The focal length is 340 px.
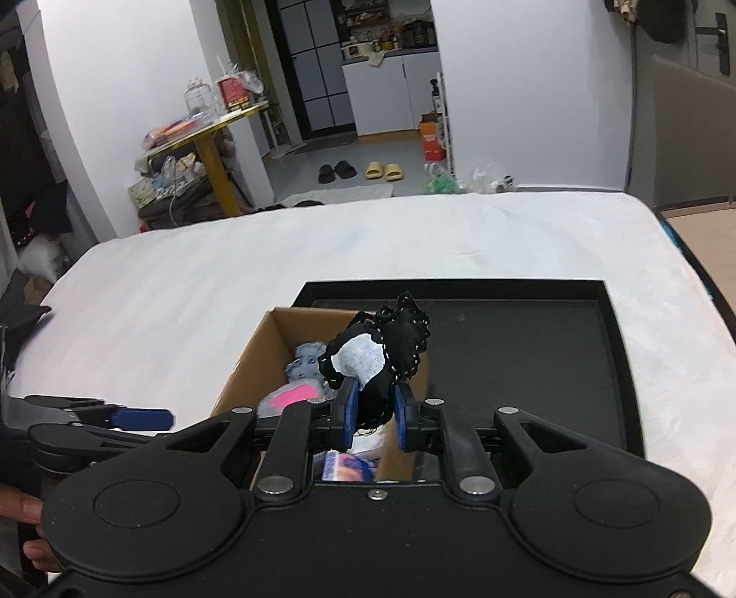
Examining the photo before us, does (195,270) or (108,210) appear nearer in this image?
(195,270)

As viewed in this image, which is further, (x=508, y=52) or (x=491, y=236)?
(x=508, y=52)

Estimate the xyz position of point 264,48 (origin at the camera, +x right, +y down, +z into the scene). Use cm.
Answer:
(-106.4, -239.5, 242.6)

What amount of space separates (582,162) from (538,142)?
24.5cm

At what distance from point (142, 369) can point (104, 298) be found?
406 mm

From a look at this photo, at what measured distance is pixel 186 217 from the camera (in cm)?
137.9

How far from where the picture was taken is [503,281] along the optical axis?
1.325ft

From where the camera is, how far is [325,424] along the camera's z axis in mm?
94

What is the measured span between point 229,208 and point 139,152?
718 millimetres

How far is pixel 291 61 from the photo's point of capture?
2.53 meters

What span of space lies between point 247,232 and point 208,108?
822 millimetres

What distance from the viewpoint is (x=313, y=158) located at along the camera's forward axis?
2.57 metres

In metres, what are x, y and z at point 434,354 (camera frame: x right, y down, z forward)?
(0.064, 0.057, 0.384)

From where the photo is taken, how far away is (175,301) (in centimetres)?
59.3

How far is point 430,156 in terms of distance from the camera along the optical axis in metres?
2.02

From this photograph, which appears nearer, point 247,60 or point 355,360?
point 355,360

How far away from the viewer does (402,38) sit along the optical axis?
2.12m
